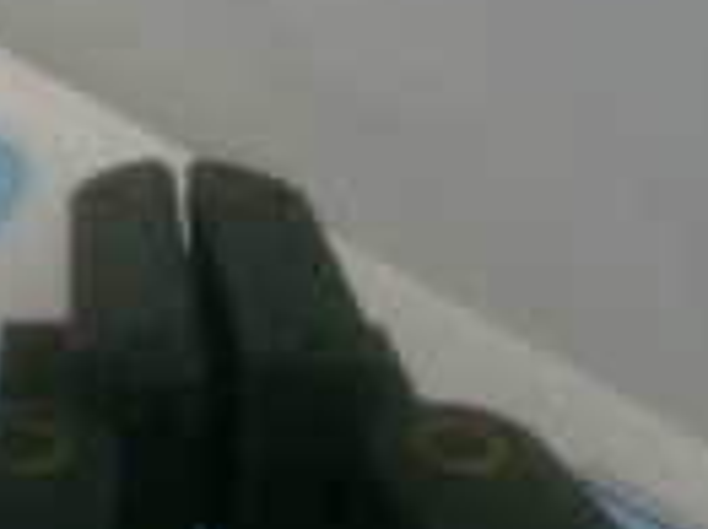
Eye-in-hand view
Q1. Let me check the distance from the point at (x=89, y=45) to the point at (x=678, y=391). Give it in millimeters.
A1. ~91 millimeters

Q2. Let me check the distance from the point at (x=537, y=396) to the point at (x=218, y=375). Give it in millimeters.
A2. ~64 millimeters

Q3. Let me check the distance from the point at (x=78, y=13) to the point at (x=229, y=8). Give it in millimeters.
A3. ~22 millimeters

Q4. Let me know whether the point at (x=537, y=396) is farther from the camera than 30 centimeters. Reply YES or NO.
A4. NO

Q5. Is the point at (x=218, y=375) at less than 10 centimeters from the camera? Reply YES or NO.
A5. YES

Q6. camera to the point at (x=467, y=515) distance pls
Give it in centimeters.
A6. ~6.7 centimeters

